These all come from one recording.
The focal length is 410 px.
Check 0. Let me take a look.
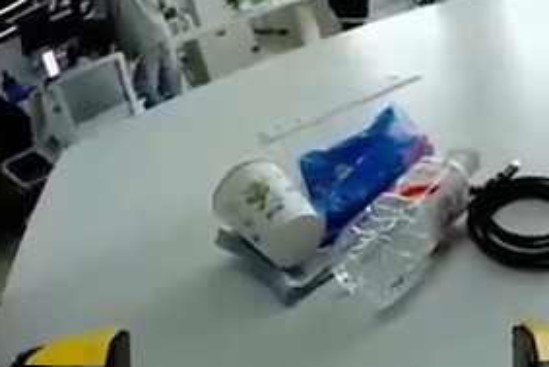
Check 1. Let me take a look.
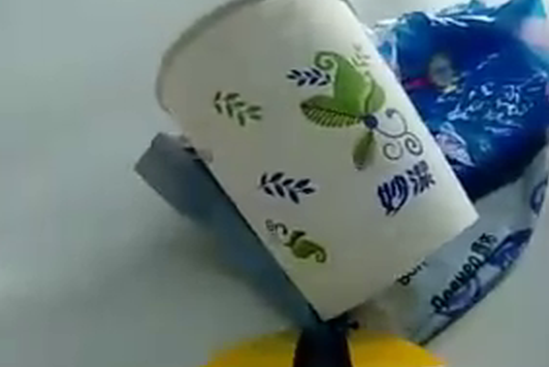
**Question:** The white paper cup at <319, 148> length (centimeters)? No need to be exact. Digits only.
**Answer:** 8

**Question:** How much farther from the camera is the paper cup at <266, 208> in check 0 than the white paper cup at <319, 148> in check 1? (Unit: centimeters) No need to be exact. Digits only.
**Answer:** 22

